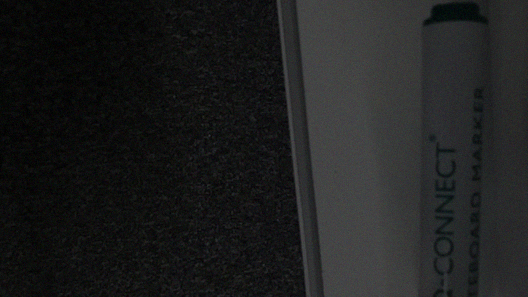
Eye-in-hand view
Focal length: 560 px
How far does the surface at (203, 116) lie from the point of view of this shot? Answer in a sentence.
The surface at (203, 116) has a depth from the camera of 0.898 metres.
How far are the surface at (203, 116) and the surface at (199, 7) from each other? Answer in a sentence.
The 3D distance between the surface at (203, 116) and the surface at (199, 7) comes to 0.166 metres.
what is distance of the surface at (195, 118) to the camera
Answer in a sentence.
In this image, the depth of the surface at (195, 118) is roughly 0.899 metres.
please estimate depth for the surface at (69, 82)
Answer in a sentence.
The surface at (69, 82) lies at roughly 0.865 metres from the camera.
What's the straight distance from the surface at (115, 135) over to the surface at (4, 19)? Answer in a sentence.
The distance from the surface at (115, 135) to the surface at (4, 19) is 0.214 metres.
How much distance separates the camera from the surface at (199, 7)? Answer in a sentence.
By my estimate, the surface at (199, 7) is 0.830 metres from the camera.
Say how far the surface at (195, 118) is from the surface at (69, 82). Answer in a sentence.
The segment joining the surface at (195, 118) and the surface at (69, 82) has a length of 0.188 metres.
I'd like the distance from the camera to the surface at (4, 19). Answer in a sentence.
From the lens, the surface at (4, 19) is about 0.824 metres away.
